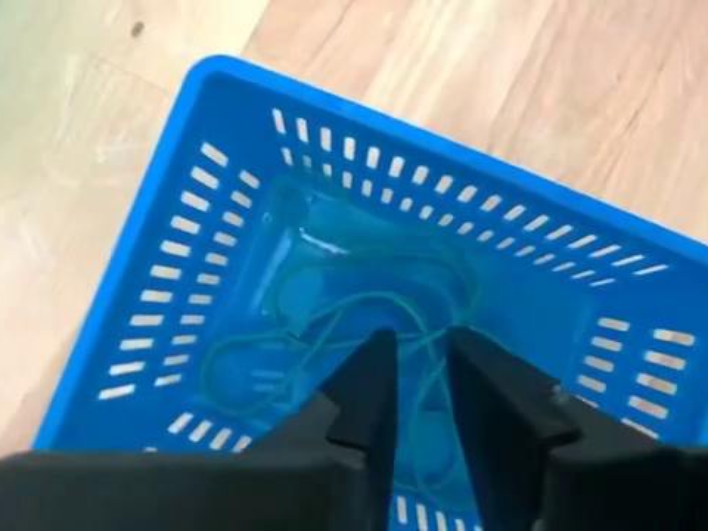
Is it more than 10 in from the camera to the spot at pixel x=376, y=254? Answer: No.
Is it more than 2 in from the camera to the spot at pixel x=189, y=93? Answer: Yes.
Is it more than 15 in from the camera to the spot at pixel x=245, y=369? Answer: No.
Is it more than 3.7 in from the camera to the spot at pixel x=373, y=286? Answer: Yes.
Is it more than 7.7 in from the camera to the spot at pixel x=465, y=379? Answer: No.
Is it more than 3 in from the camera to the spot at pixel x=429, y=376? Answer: Yes.
